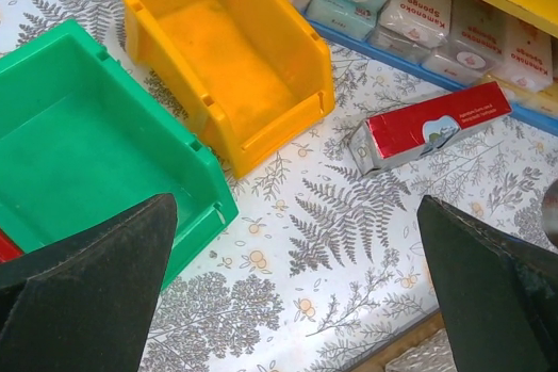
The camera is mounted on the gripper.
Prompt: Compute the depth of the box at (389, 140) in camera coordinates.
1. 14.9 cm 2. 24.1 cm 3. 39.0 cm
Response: 3

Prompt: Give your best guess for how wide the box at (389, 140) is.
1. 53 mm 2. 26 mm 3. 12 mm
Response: 1

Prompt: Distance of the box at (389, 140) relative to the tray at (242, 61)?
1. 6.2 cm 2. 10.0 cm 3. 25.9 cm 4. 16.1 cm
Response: 4

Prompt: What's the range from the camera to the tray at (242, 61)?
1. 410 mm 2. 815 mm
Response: 1

